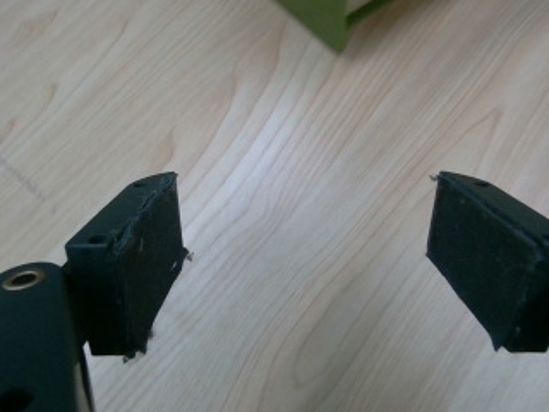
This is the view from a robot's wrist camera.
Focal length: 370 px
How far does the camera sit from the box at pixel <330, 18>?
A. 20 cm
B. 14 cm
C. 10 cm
A.
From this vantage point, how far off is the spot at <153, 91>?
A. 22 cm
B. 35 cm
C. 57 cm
A.
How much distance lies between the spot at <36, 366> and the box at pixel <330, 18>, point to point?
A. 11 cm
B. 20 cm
B.
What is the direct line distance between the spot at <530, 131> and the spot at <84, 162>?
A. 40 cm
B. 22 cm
B.
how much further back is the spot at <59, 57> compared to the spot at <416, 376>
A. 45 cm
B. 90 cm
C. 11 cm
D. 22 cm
C.
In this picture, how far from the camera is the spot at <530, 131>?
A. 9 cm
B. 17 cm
B.
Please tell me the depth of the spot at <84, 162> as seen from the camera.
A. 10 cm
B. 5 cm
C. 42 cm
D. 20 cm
D.
